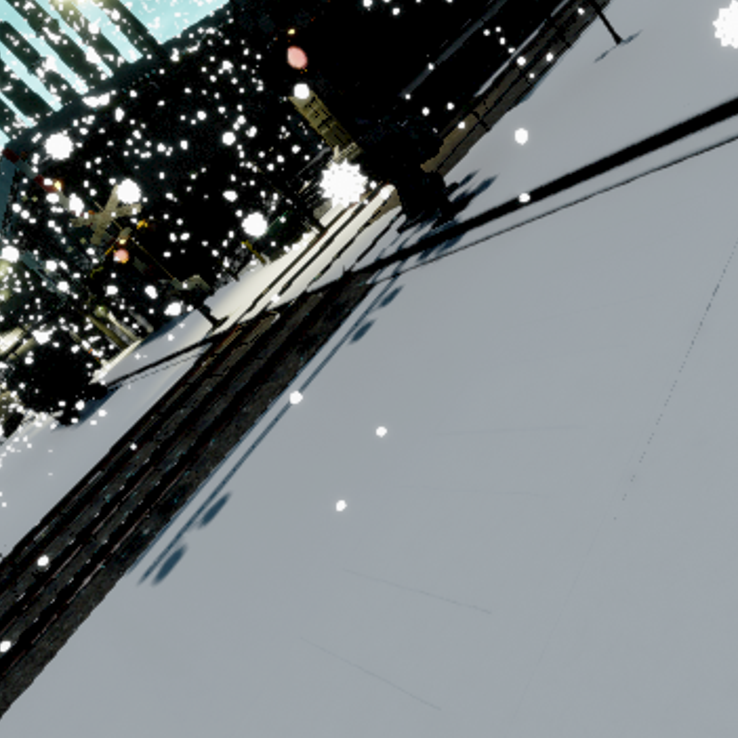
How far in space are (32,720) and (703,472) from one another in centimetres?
799

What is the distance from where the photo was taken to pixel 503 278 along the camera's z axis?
26.0 feet

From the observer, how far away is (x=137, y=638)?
25.9 ft

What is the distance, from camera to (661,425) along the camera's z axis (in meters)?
4.13

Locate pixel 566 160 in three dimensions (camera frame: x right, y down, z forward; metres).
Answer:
(2.70, -2.84, 8.65)

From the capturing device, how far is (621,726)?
3.03 meters

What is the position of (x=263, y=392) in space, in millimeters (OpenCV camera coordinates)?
(-1730, 327, 11790)

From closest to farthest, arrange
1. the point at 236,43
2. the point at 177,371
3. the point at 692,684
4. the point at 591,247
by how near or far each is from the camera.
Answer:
the point at 692,684 → the point at 591,247 → the point at 177,371 → the point at 236,43

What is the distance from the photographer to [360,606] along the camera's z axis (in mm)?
5160

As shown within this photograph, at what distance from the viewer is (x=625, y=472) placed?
4.07 metres

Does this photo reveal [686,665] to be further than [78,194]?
No

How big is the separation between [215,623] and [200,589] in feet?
3.08

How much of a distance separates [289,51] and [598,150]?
4.67 meters

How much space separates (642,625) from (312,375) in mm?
7875

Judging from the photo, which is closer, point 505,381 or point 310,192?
point 505,381

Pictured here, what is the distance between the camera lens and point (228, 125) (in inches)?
801

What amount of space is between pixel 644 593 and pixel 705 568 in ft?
1.11

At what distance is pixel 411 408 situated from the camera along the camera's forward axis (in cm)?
709

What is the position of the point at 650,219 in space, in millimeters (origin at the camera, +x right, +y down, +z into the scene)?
(2774, -1471, 6240)

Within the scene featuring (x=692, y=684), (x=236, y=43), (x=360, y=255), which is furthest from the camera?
(x=236, y=43)

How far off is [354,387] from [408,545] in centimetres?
381

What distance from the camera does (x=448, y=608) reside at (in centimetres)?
443
